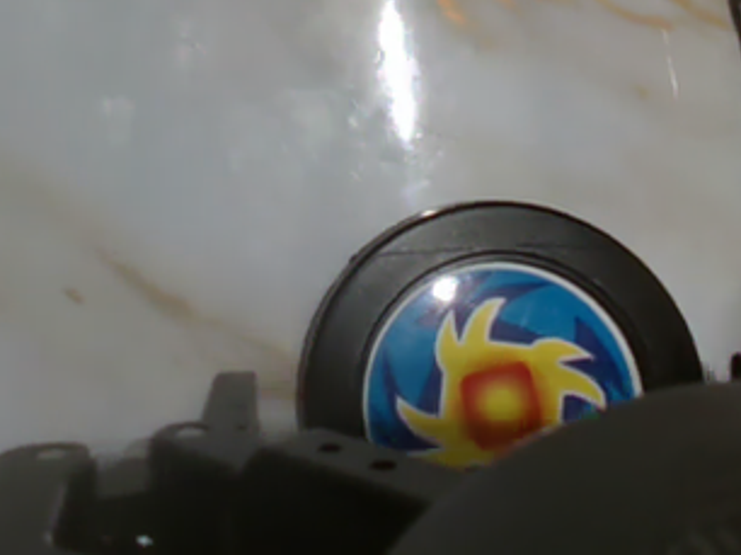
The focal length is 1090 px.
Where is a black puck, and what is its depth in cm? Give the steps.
Pixel: (500, 325)
Endpoints: (298, 397), (645, 266)
Size in pixels = sqrt((645 - 298)**2 + (397 - 266)**2) = 371 px
True size ~ 6.7 cm
Distance = focal length * true size / size in pixels = 1090 * 6.7 / 371 = 19.7 cm
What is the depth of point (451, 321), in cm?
19.8
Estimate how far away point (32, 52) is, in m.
0.236
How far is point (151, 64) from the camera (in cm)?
23.5
